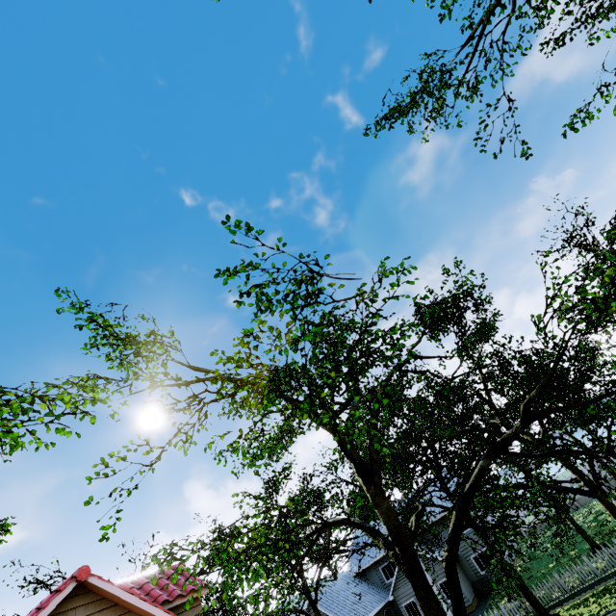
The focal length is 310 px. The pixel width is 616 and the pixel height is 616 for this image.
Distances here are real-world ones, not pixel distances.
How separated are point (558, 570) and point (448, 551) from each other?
87.2ft

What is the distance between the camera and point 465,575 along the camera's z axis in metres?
28.4

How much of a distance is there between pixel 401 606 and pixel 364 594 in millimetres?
3840

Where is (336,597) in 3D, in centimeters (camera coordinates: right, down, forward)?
(266, 2706, 2881)

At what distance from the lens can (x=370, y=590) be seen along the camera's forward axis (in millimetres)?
30922

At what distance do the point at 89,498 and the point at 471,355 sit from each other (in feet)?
40.9

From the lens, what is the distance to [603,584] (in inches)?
668

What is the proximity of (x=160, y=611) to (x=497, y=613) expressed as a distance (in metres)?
25.0

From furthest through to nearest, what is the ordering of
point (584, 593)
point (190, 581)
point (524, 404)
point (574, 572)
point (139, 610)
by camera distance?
point (574, 572)
point (584, 593)
point (139, 610)
point (190, 581)
point (524, 404)

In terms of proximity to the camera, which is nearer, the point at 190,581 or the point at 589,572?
the point at 190,581

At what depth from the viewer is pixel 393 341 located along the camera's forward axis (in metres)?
7.19

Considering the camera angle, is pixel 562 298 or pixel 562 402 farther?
pixel 562 402

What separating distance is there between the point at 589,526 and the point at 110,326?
38.8 metres

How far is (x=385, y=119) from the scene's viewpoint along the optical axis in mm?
24062

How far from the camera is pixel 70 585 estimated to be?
25.9ft

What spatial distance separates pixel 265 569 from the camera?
252 inches

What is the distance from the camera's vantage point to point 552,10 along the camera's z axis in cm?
1373

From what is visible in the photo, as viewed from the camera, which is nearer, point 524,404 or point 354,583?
point 524,404

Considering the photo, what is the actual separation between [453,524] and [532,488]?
390 centimetres

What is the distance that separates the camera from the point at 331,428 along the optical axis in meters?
7.25

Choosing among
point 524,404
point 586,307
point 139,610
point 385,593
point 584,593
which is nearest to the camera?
point 586,307

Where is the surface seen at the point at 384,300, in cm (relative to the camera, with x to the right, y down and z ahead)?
(175, -17, 706)

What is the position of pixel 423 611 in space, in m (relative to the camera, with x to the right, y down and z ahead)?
(2.09, 5.46, 5.54)
